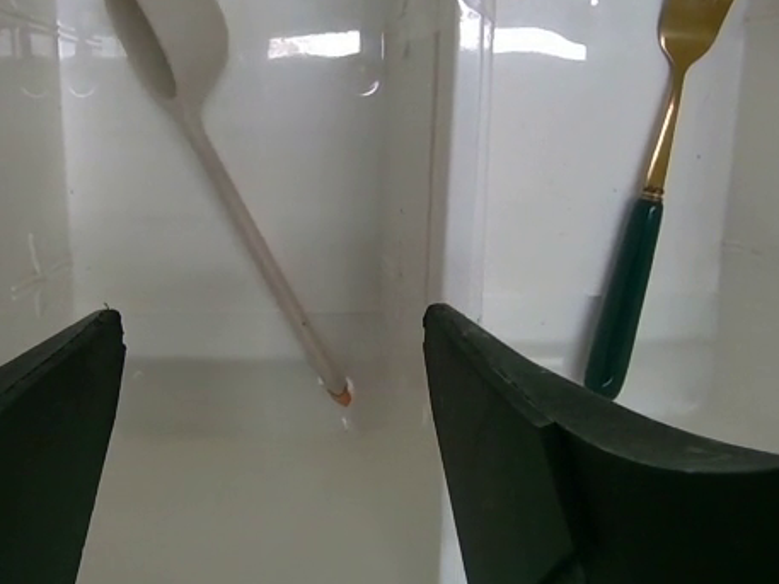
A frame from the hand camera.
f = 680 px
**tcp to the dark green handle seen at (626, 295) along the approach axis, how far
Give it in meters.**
Around 0.069m.

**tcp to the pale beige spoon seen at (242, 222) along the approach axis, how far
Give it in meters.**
Around 0.089m.

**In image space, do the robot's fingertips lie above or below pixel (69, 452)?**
Above.

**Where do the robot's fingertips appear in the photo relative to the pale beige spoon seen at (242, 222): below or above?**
Below.

